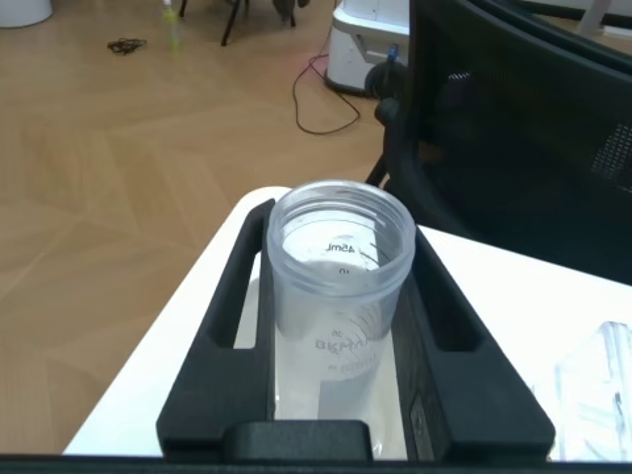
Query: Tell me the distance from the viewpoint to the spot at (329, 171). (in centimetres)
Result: 142.0 cm
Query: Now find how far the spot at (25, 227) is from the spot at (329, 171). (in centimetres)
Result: 93.3 cm
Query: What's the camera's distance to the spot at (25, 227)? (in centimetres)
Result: 115.8 cm
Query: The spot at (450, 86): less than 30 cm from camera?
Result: no
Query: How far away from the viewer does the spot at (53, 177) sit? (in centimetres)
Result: 130.4 cm
